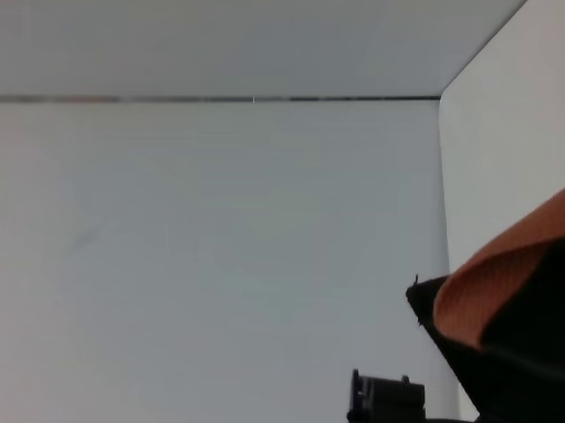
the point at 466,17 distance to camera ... 24 inches
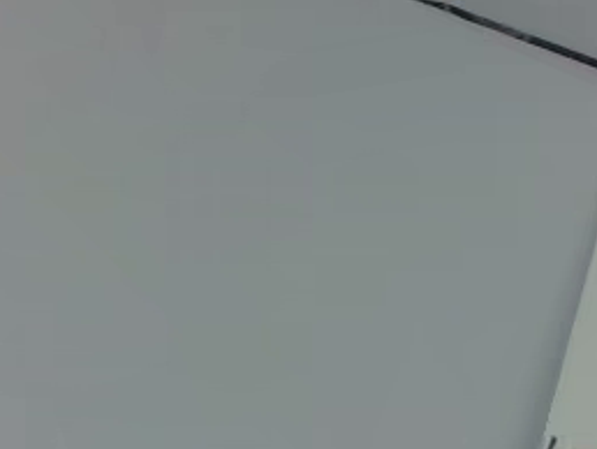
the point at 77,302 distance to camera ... 29 inches
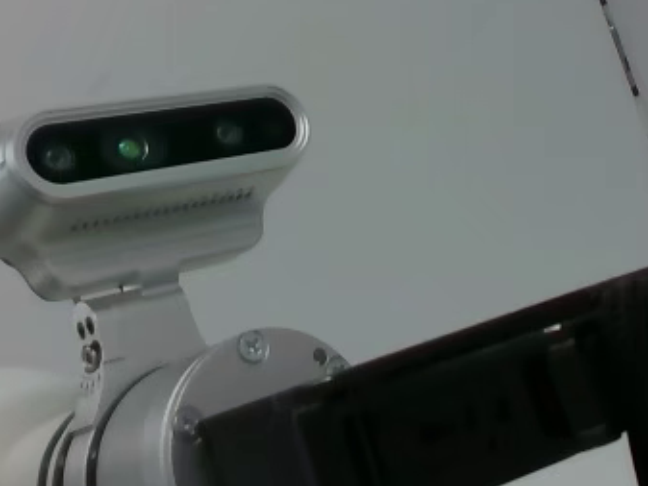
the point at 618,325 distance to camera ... 6 inches
